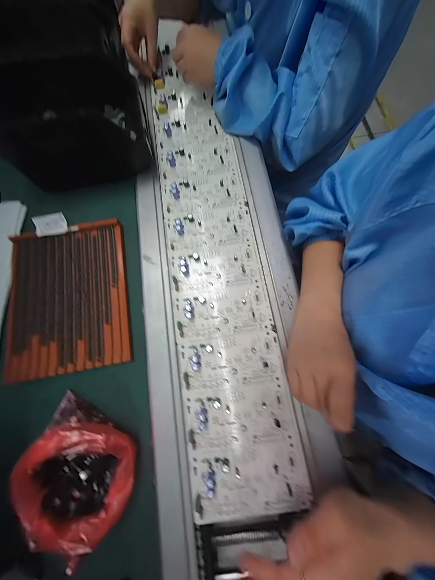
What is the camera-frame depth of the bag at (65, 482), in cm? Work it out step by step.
Edges: (118, 429), (31, 551)
Physical size parallel to the image plane ≈ 18.5 cm
Apparent size = sqrt((118 - 31)^2 + (551 - 429)^2) = 150 px
Focal length ≈ 190 px
Distance = focal length * physical size / apparent size = 190 * 18.5 / 150 = 23.4 cm
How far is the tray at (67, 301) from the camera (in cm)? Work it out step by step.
Edges: (70, 227), (69, 373)
Physical size parallel to the image plane ≈ 23.4 cm
Apparent size = sqrt((70 - 69)^2 + (373 - 227)^2) = 146 px
Distance = focal length * physical size / apparent size = 190 * 23.4 / 146 = 30.5 cm
